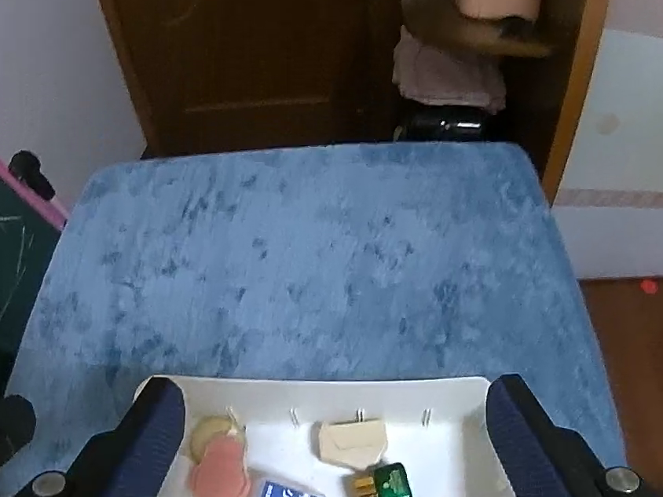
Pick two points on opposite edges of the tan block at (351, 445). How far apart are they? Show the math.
Actual size ~ 6.3 cm
Opposite edges: (315, 448), (387, 444)
Apparent size = sqrt((387 - 315)**2 + (448 - 444)**2) = 72 px
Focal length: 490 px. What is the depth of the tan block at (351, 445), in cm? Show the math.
Depth = focal length * actual size / apparent size = 490 * 6.3 / 72 = 42.9 cm
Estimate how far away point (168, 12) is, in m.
1.308
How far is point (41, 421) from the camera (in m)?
0.426
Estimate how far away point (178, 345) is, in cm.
48.2
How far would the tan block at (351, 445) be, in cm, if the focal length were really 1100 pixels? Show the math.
Depth = focal length * actual size / apparent size = 1100 * 6.3 / 72 = 96.2 cm
